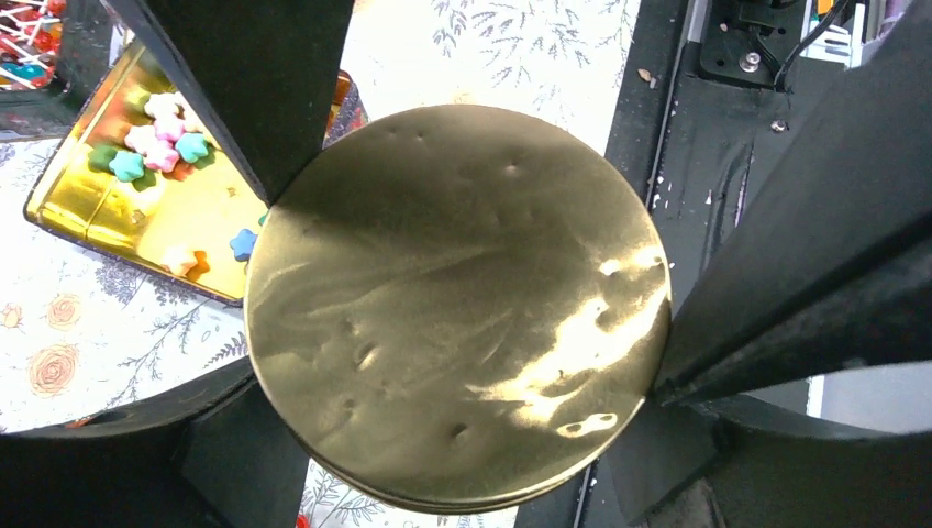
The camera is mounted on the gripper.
[INFO] the lid @ [457, 288] grasp width: 79 millimetres.
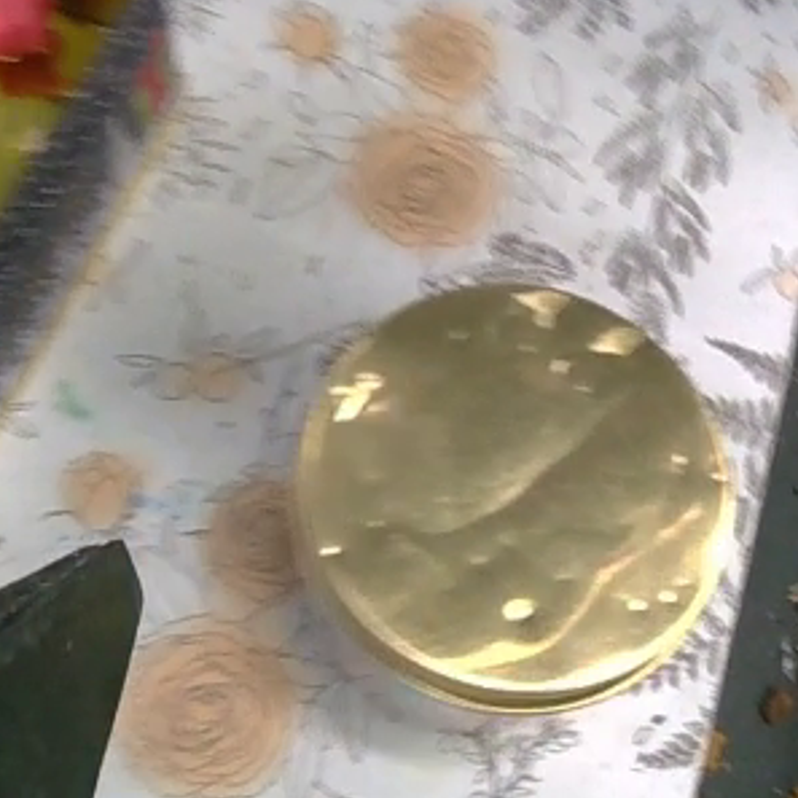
[INFO] the round gold tin grasp width: 82 millimetres.
